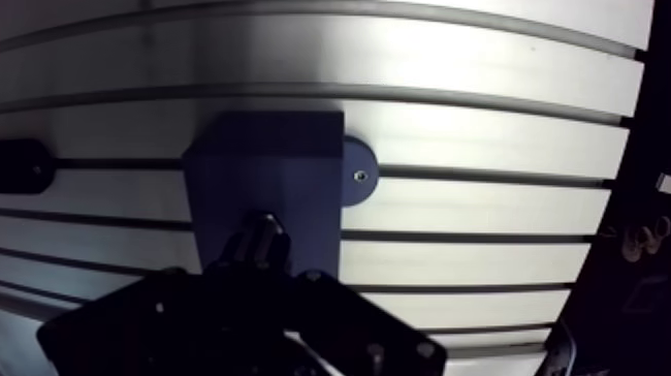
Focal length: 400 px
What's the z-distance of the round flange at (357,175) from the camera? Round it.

24 centimetres.

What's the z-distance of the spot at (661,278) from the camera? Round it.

156 centimetres.

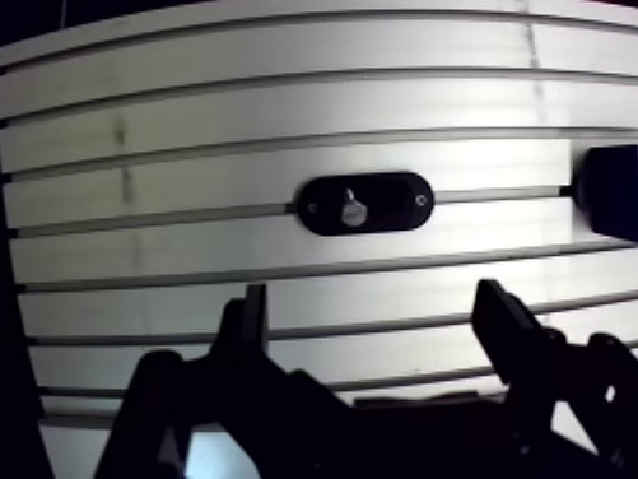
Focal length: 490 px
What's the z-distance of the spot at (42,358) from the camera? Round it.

38 centimetres.

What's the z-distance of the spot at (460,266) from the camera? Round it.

38 centimetres.

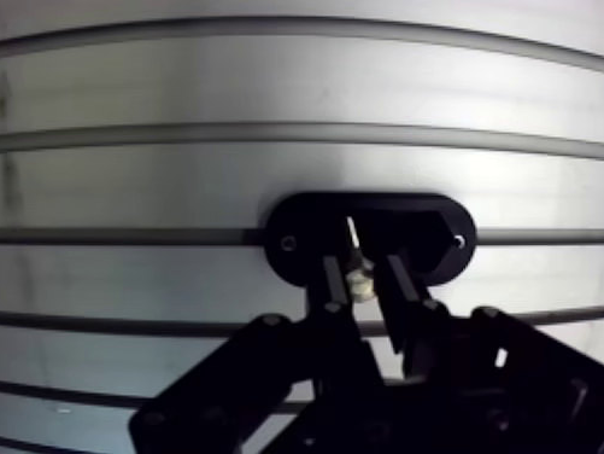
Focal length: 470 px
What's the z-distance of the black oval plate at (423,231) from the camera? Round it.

21 centimetres.

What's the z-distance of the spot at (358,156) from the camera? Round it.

21 centimetres.

